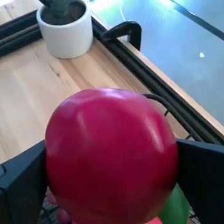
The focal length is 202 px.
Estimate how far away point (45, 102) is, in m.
0.353
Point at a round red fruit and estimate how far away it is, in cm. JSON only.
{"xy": [109, 149], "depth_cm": 7.5}
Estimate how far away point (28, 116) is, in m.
0.341
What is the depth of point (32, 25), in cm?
44.8
